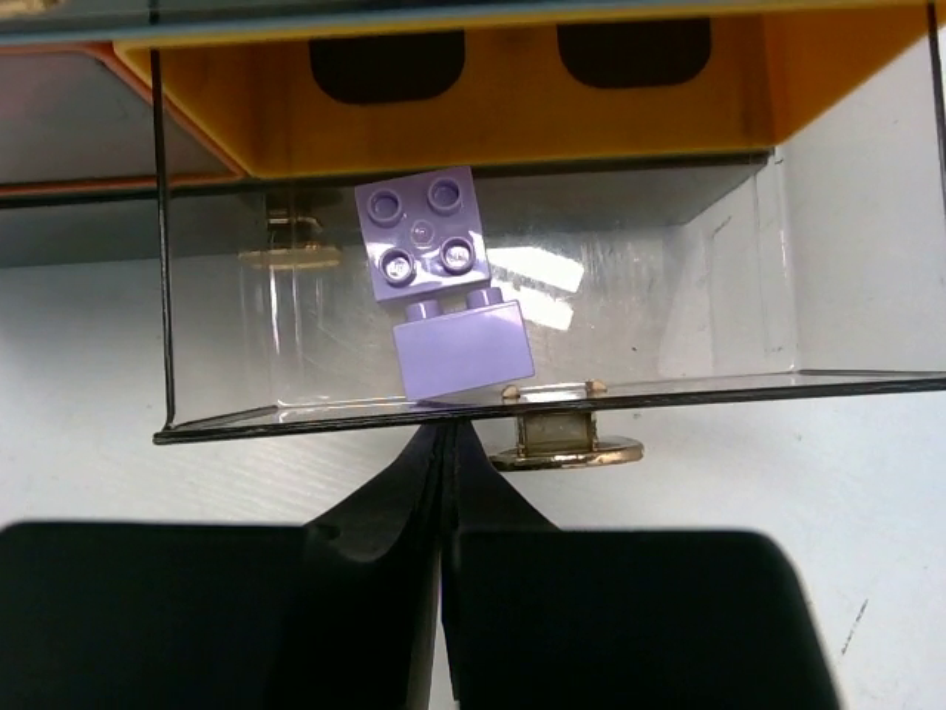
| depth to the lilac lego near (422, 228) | 15.0 centimeters |
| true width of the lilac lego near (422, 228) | 3.0 centimeters |
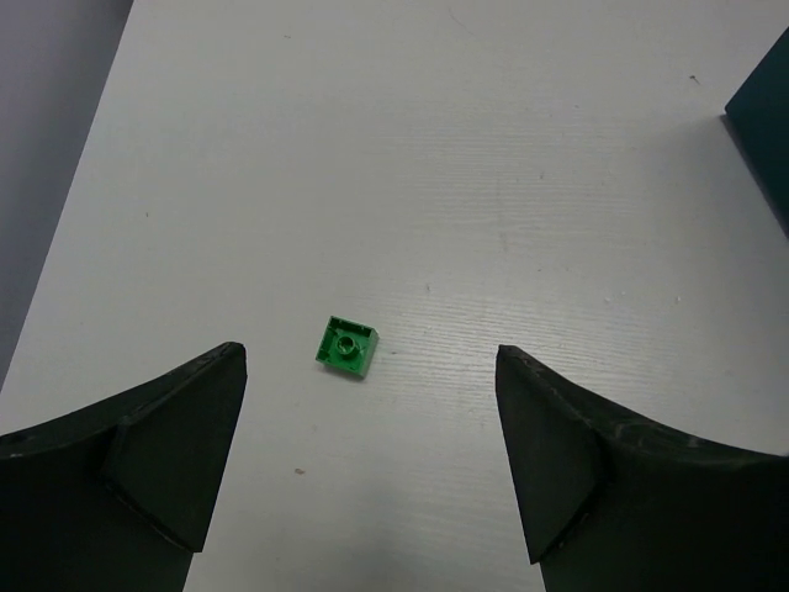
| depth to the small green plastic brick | 33.3 centimeters |
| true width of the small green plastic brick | 3.6 centimeters |
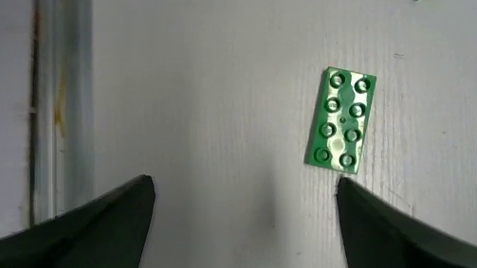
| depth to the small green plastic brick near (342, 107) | 23.5 centimeters |
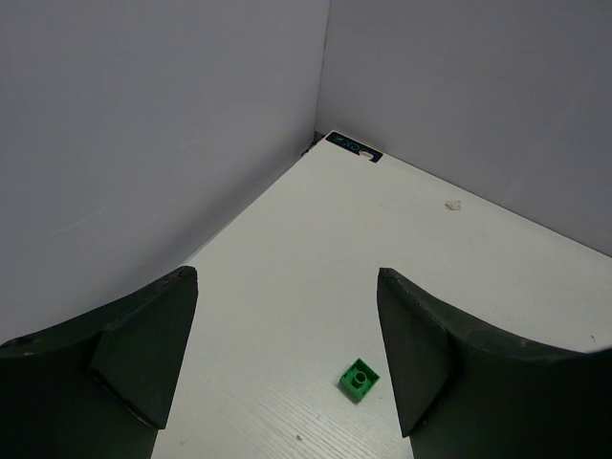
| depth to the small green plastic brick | 42.8 centimeters |
